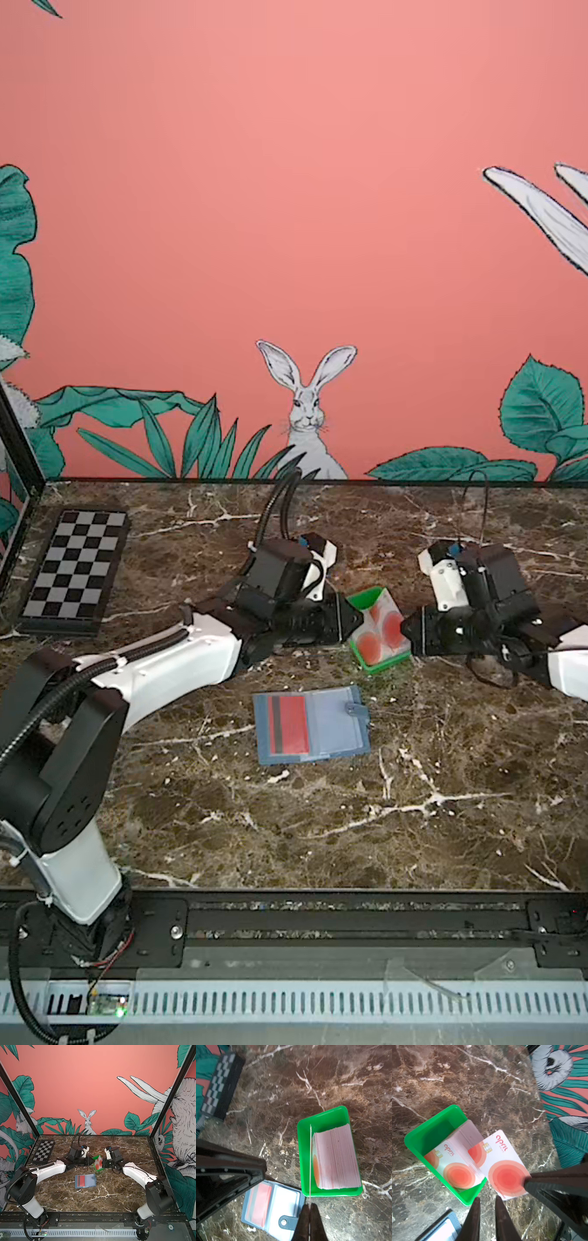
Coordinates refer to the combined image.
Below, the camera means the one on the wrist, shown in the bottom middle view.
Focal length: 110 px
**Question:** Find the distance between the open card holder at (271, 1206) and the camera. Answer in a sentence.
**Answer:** It's roughly 25.2 centimetres from the lens.

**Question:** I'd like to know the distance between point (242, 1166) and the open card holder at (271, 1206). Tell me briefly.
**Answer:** 18.0 centimetres

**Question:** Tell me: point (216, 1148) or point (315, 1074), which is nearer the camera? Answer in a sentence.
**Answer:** The nearer one is point (216, 1148).

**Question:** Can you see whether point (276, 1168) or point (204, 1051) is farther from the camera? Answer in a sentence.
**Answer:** It's point (204, 1051).

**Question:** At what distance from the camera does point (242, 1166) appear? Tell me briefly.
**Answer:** Somewhere near 11.2 centimetres.

